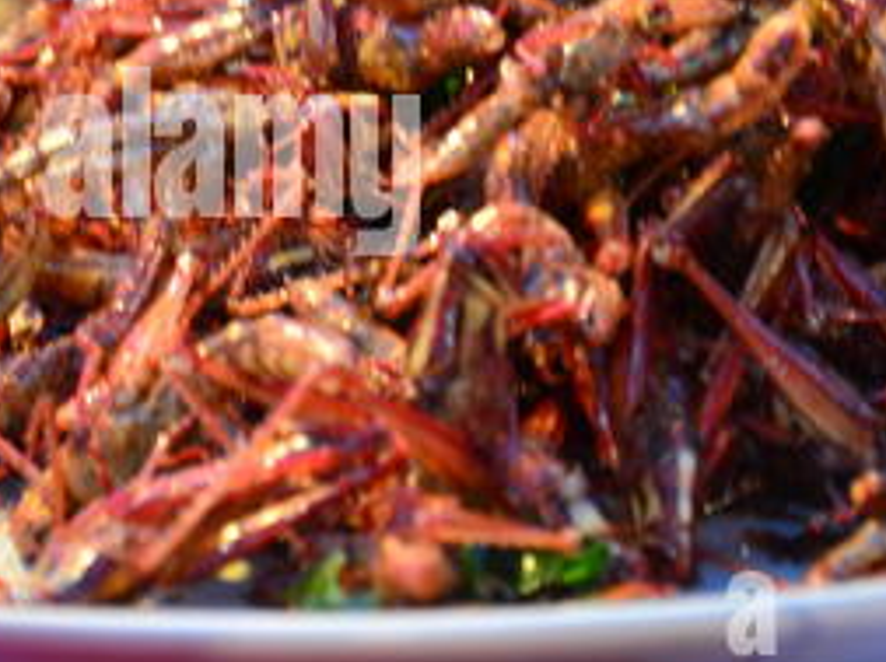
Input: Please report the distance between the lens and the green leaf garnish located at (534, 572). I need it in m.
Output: Somewhere near 0.521 m.
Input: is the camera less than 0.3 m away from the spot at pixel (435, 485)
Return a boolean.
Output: False
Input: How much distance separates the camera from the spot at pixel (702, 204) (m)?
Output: The spot at pixel (702, 204) sits about 0.554 m away.
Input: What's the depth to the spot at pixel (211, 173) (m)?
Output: About 0.574 m.
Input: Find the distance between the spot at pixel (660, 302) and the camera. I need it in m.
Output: Estimated at 0.557 m.
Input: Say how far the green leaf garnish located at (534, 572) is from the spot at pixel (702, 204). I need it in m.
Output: Looks like 0.077 m.
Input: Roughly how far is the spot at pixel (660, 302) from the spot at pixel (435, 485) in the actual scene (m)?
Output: Around 0.064 m.
